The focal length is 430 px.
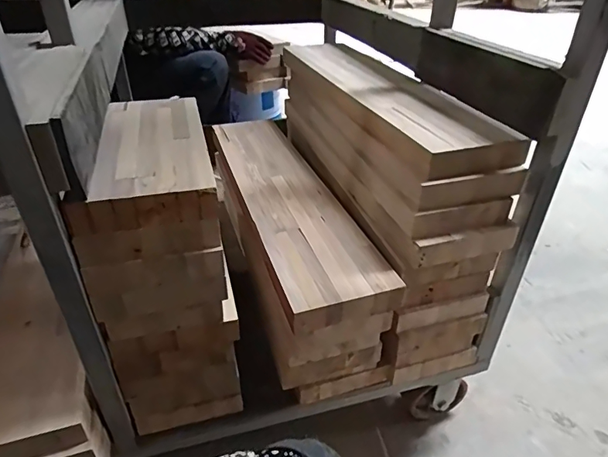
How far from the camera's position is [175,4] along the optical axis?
1.220m

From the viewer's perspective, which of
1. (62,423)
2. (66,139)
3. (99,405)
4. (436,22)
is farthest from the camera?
(436,22)

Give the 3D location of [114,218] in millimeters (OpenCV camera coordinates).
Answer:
(-191, -11, 440)

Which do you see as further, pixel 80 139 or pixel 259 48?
pixel 259 48

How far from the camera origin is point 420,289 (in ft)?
1.998

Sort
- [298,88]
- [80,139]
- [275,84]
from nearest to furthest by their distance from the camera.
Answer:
1. [80,139]
2. [298,88]
3. [275,84]

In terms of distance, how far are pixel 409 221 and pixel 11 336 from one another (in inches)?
23.25

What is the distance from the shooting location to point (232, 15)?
122.9cm

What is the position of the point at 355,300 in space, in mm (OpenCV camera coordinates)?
(63, 89, 535)

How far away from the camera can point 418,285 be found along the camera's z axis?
0.606m

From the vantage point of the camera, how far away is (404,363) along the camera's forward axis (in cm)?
66.5

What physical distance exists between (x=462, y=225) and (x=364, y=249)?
13.4 cm

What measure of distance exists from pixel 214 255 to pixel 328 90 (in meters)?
0.486

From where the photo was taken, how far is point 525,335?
1.060m

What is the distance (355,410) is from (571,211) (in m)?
1.184

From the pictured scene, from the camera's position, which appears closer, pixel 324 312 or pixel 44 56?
pixel 324 312

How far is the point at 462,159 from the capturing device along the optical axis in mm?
543

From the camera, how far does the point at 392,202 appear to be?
611 millimetres

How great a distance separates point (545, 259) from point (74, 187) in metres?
1.328

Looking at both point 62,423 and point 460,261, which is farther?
point 460,261

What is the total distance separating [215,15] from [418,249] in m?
1.138

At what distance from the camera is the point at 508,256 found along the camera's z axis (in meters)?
0.636

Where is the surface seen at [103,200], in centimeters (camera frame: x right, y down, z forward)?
(-19.9, -2.8, 43.0)
